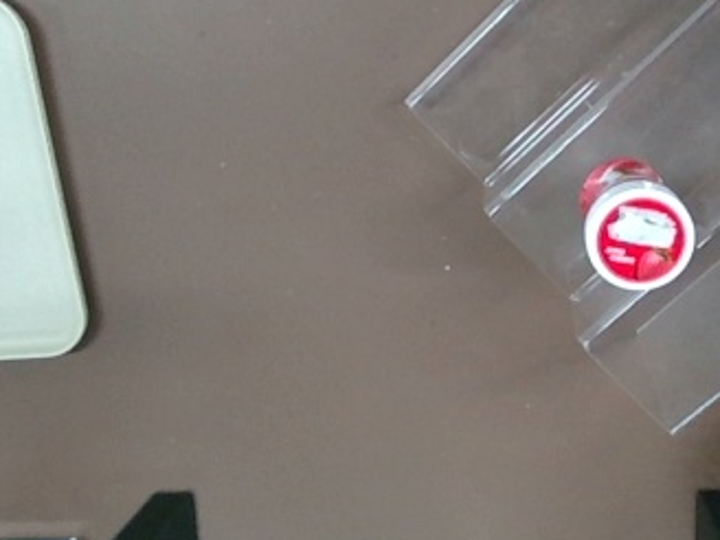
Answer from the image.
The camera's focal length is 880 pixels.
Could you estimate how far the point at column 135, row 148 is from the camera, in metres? The camera is 0.639 metres from the point at column 135, row 148.
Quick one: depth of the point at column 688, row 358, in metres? Roughly 0.533 metres from the viewpoint.
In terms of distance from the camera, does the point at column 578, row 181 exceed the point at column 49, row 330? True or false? False.
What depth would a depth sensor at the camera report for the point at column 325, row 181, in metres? Its depth is about 0.619 metres.
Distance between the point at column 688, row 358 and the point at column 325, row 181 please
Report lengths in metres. Roughly 0.273 metres.
